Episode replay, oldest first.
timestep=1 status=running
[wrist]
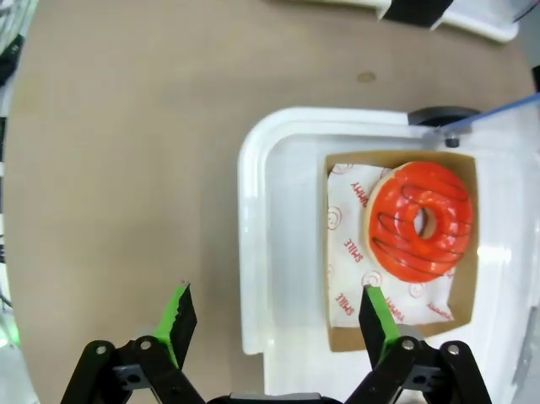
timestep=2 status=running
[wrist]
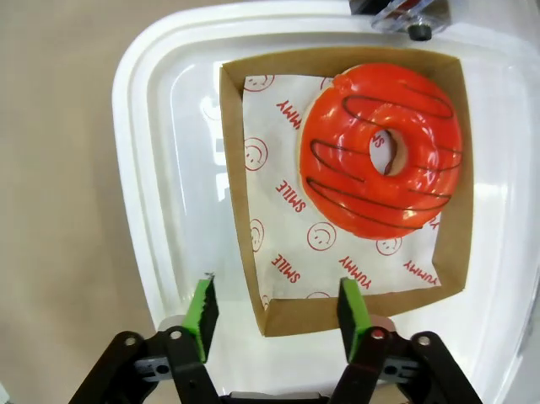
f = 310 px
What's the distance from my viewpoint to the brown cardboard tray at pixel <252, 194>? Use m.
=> 0.171 m
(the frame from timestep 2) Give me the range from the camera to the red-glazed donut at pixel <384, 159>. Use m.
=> 0.172 m
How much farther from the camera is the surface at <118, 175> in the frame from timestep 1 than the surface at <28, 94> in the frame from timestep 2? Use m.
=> 0.077 m
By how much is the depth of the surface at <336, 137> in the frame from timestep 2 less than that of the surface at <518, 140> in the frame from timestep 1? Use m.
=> 0.085 m
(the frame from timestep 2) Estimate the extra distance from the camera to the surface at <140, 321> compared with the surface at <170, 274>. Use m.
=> 0.032 m
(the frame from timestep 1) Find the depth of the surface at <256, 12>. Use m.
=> 0.231 m
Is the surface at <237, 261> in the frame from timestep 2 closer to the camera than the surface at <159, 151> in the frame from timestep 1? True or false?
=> true
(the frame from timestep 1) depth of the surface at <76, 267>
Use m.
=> 0.229 m
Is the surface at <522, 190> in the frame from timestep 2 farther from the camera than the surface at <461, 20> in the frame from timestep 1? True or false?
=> false
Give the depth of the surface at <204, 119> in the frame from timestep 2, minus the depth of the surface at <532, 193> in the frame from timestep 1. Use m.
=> -0.079 m
